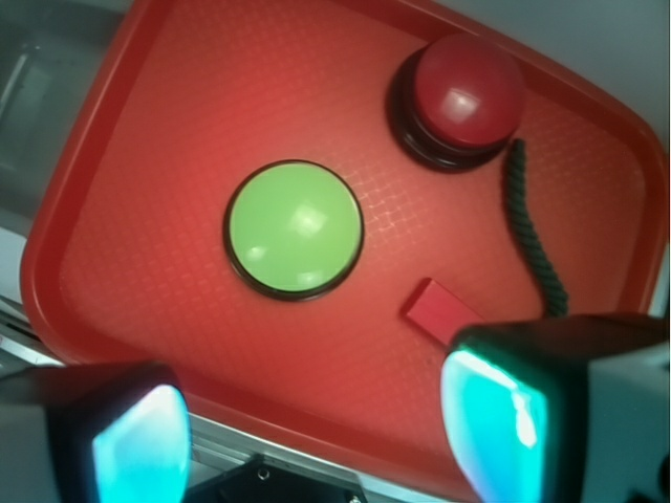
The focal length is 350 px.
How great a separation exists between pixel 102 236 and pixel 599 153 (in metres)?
0.347

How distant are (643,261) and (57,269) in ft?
1.326

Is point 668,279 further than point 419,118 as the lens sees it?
Yes

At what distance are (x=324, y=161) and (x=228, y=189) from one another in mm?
63

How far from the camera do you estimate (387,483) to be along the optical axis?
0.701ft

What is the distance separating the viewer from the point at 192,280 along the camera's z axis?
21.4 cm

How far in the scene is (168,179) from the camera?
214mm

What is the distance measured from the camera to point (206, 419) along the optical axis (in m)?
0.208

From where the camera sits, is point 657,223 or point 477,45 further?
point 657,223

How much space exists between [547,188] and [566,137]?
0.135ft

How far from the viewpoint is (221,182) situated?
0.216 m

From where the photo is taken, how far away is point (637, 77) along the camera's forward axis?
8.91 inches

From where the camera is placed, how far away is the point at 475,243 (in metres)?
0.227

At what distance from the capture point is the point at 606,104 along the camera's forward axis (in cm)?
22.8

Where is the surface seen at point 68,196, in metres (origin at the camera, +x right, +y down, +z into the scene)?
(-0.150, -0.036, 0.199)

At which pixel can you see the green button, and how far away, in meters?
(294, 228), 0.190 meters

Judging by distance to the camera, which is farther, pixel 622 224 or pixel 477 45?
pixel 622 224

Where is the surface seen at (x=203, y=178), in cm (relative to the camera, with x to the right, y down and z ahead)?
(-7.2, -4.9, 21.6)
